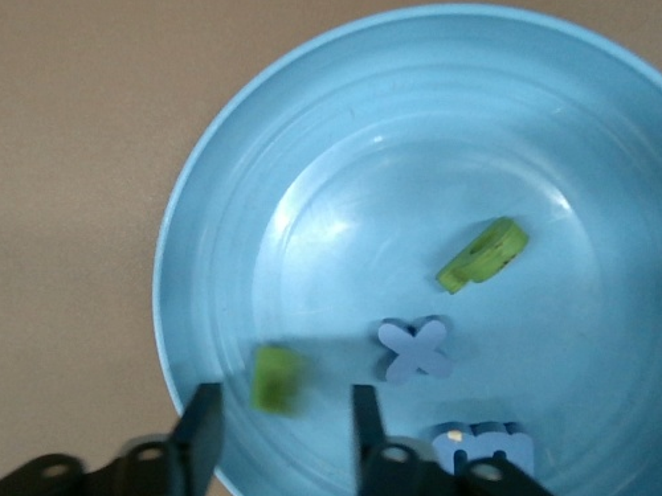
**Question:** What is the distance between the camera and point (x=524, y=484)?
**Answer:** 10.7 cm

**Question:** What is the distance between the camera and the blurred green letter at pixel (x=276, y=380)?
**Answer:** 19.5 cm

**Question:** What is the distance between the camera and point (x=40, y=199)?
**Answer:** 21.2 cm

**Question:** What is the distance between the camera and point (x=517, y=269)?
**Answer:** 18.8 cm

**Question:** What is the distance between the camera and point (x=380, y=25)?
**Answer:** 16.4 cm

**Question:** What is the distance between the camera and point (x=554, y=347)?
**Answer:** 18.9 cm

